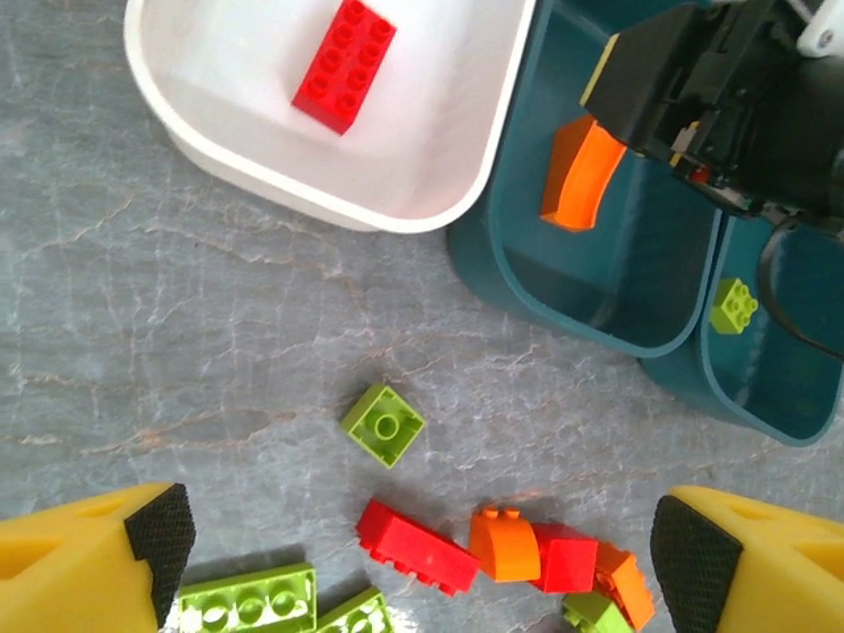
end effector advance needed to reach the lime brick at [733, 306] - 295 mm.
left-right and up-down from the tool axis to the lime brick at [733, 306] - 239 mm to the right; 93 mm down.
